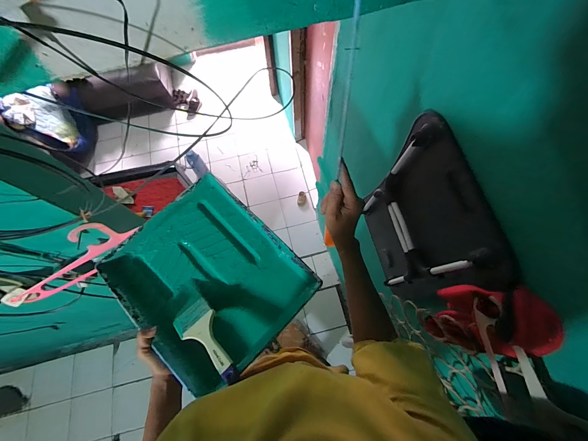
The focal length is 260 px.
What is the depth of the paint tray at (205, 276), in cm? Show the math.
Edges: (145, 222), (267, 346)
Physical span ≈ 35.1 cm
Span in the image = √((267 − 145)² + (346 − 222)²) = 174 px
Distance = focal length × physical span / span in the image = 260 × 35.1 / 174 = 52.4 cm
